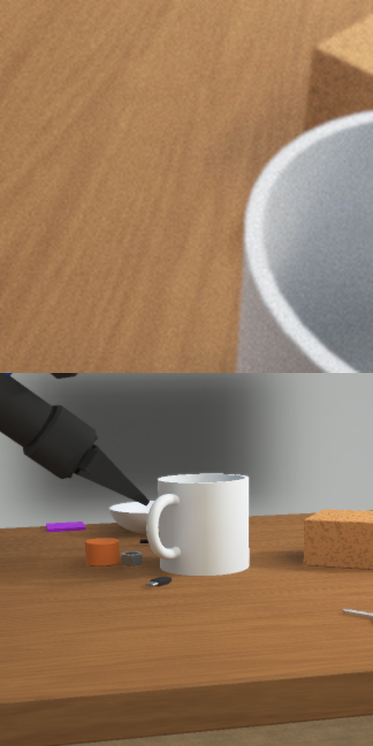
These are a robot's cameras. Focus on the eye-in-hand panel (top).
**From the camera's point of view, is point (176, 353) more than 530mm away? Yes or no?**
no

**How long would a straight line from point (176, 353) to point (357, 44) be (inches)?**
about 5.0in

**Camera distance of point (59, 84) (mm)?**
about 327mm

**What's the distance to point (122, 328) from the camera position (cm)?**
about 23.0cm

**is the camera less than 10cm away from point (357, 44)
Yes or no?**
no

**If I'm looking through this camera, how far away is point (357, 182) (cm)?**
about 18.2cm

